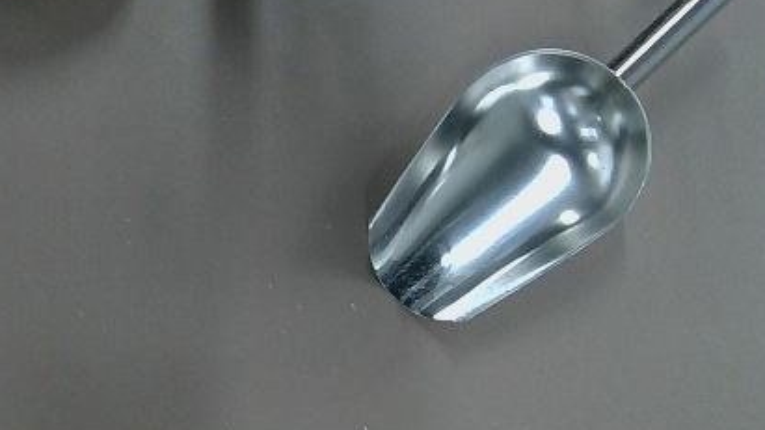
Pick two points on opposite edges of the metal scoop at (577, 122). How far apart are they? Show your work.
True size ≈ 9.0 cm
Opposite edges: (527, 52), (633, 201)
Size in pixels = sqrt((633 - 527)^2 + (201 - 52)^2) = 183 px
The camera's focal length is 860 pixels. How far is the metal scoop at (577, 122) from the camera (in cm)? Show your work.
Depth = focal length * true size / size in pixels = 860 * 9.0 / 183 = 42.3 cm
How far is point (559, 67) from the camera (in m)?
0.428
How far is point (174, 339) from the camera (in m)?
0.445
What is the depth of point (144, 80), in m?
0.470
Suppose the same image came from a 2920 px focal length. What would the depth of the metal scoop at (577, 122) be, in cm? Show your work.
Depth = focal length * true size / size in pixels = 2920 * 9.0 / 183 = 143.6 cm
